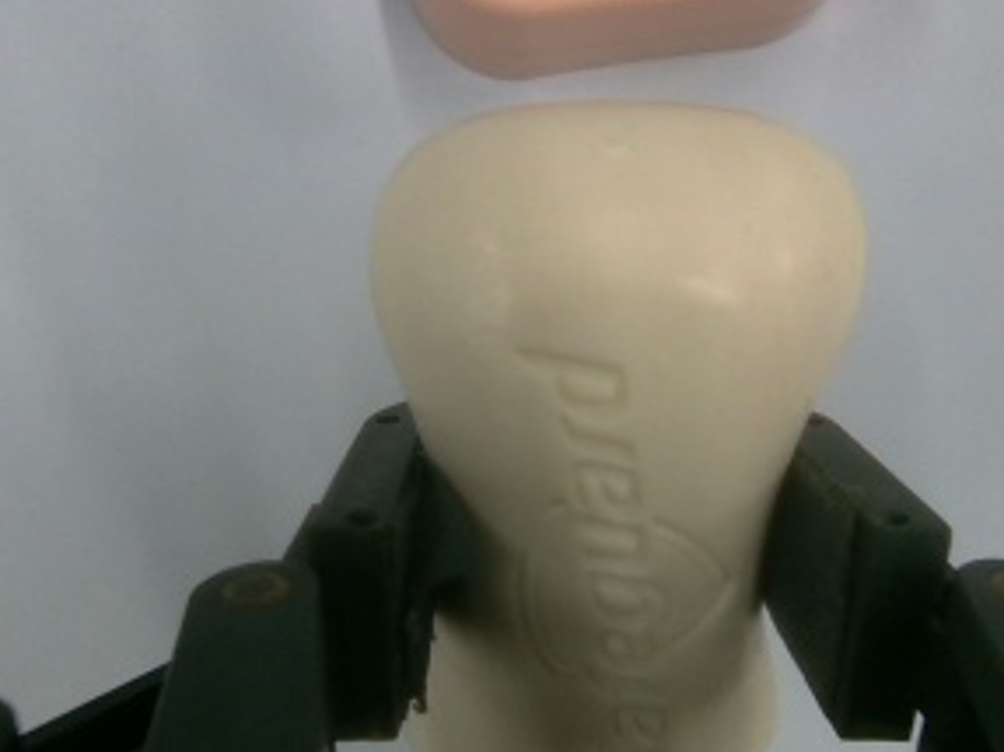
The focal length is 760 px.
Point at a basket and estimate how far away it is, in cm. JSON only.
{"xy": [603, 26], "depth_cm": 13.6}
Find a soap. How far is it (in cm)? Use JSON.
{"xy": [620, 386], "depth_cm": 7.5}
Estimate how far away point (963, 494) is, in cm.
18.1
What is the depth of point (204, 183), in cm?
15.5
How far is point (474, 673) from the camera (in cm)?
9.2
